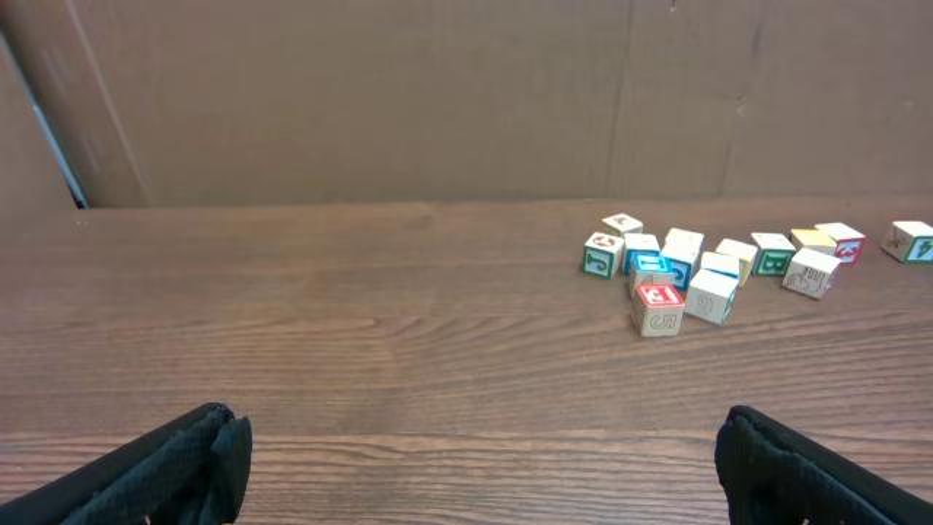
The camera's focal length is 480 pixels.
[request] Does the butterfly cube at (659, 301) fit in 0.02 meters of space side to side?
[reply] No
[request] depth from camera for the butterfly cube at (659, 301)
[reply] Roughly 0.356 meters.
